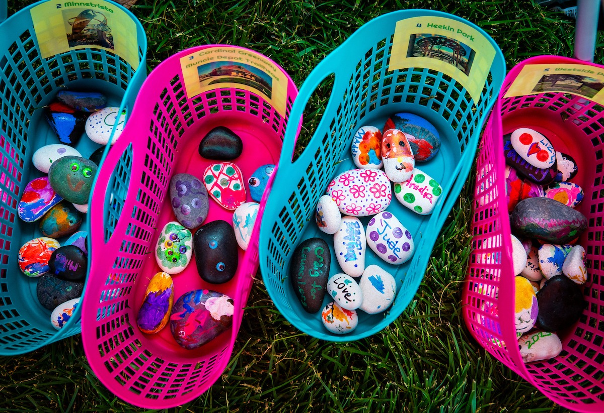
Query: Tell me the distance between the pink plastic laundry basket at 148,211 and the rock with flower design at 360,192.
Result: 23.1 centimeters
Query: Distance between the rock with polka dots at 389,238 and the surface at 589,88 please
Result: 26.2 centimeters
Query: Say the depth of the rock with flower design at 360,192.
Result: 64.0 centimeters
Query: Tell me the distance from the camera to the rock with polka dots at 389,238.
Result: 63.8 centimeters
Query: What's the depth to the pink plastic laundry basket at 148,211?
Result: 64.9 centimeters
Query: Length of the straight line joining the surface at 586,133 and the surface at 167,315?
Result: 52.2 centimeters
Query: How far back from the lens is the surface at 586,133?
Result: 69.7 centimeters
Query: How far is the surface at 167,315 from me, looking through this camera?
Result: 64.4 centimeters
